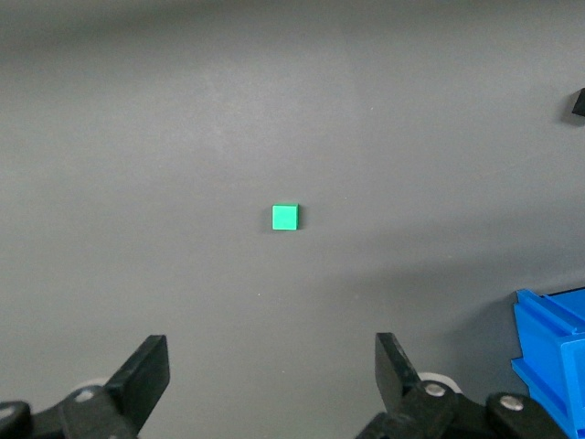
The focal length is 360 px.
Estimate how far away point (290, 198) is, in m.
0.554
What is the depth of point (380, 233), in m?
0.552
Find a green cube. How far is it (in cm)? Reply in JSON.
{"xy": [285, 217], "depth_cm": 53.9}
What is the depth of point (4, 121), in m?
0.568
